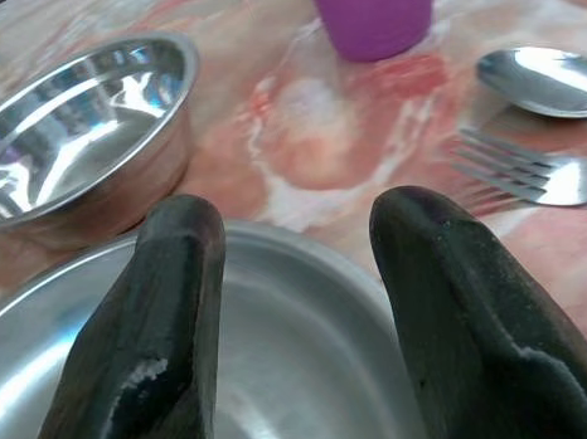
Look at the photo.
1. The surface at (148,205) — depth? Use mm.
240 mm
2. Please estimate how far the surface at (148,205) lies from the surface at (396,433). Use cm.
15.5 cm
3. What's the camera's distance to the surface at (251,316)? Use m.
0.177 m
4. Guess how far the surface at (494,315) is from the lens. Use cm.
6.1 cm
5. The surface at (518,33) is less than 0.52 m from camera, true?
Yes
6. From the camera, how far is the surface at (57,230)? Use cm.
22.2 cm
